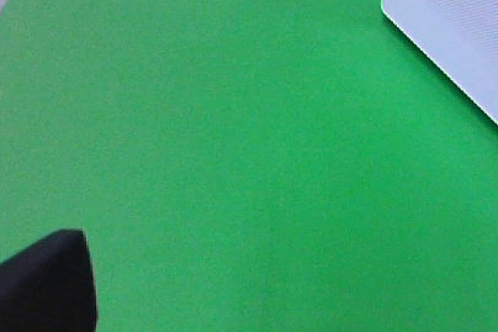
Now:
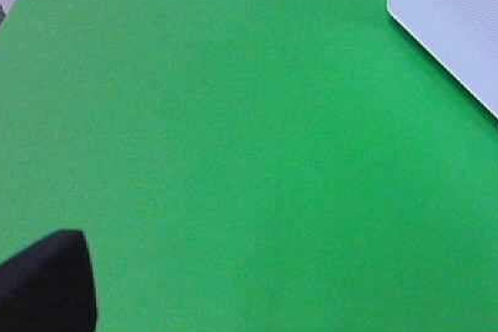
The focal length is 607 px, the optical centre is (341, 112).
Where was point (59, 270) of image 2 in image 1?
on the gripper
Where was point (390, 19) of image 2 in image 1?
[383, 18]
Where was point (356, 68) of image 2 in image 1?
[351, 68]
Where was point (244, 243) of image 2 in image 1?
[238, 244]
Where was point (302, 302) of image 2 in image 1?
[296, 303]
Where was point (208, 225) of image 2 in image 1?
[203, 225]
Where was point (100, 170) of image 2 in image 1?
[94, 171]
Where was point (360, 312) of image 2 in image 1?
[354, 312]
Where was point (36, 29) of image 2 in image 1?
[29, 28]
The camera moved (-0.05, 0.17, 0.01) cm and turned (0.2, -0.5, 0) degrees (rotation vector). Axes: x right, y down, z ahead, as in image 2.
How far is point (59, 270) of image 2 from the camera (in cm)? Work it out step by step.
In image 1: it moves with the camera, so can't triangulate
Depth ≈ 10.6 cm
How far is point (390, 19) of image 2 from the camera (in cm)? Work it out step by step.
In image 1: (383, 18)
Lens distortion: small
Without the rotation = (383, 18) rotated by (-0.2, 0.5, 0) degrees = (388, 20)
Shift in x = 388 − 390 = -2 px, too small to triangulate
Depth ≈ 56.5 cm
